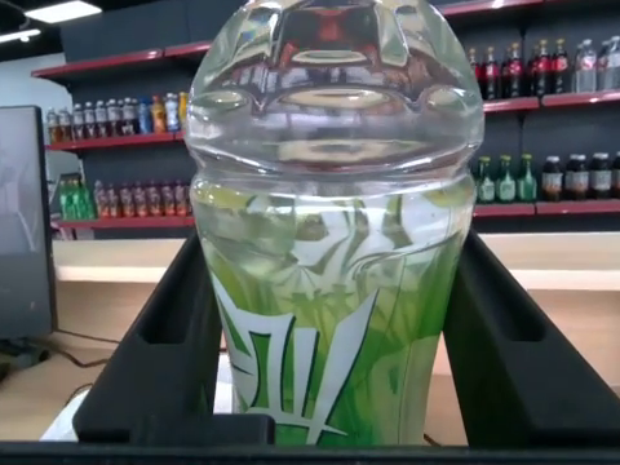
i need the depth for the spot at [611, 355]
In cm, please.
49.5cm.

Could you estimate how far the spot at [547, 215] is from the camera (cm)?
178.4cm.

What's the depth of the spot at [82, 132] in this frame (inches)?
79.1in.

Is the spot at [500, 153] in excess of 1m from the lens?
Yes.

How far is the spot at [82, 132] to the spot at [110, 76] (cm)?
30.7cm.

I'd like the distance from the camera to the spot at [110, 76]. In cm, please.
201.7cm.

